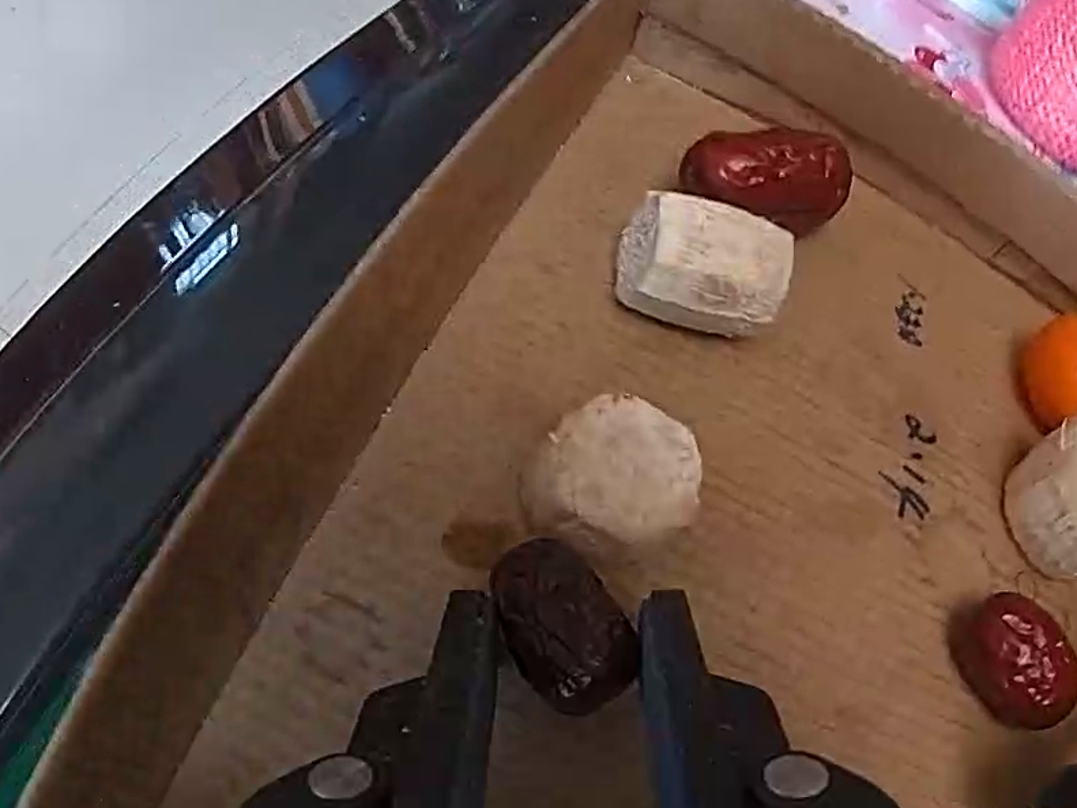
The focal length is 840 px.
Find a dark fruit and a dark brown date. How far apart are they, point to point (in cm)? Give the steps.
Dark fruit: at (1016, 656), depth ≈ 14.3 cm
Dark brown date: at (569, 636), depth ≈ 11.9 cm
Offset across the image ≈ 8.9 cm
Depth offset = 14.3 − 11.9 = 2.4 cm
Distance = √(offset across the image² + depth offset²) = √(8.9² + 2.4²) = 9.2 cm
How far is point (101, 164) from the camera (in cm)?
103.7
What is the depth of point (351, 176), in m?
0.18
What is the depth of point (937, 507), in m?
0.17
